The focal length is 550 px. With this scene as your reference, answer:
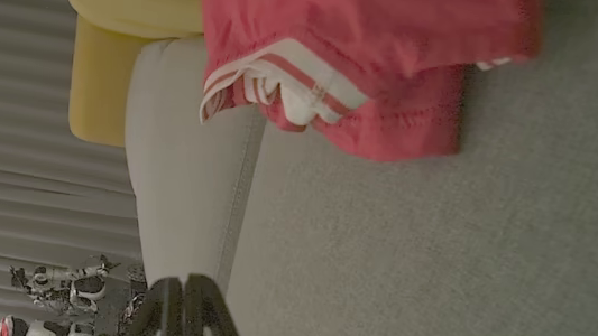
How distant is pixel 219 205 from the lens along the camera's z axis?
0.69 m

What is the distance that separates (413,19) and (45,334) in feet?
13.23

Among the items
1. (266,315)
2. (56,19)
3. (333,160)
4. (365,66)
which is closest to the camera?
(365,66)

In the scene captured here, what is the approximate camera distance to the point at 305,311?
11.33 inches

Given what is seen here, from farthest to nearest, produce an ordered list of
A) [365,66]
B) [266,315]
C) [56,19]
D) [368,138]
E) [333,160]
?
[56,19] → [266,315] → [333,160] → [368,138] → [365,66]

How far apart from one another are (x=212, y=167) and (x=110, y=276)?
307.9cm

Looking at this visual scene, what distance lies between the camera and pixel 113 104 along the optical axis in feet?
9.53

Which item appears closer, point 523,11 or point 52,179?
point 523,11

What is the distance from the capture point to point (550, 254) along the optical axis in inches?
6.67

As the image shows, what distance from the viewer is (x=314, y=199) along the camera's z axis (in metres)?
0.31

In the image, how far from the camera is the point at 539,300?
6.66 inches

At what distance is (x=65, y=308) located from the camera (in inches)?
137.89

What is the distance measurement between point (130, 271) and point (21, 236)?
3.006 ft

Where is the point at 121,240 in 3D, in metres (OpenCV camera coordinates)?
(-1.293, 0.520, 3.910)

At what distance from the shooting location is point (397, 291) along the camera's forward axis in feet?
0.73

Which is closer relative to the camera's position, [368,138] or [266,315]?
[368,138]

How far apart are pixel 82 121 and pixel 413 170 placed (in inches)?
115.49

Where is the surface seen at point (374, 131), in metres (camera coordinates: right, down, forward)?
(0.027, -0.013, 0.222)

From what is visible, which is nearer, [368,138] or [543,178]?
[543,178]

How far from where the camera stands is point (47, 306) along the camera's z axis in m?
3.56

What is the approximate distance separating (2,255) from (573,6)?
163.37 inches

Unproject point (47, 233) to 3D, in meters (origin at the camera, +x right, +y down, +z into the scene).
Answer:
(-1.799, 0.453, 3.727)

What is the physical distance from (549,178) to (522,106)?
0.086ft
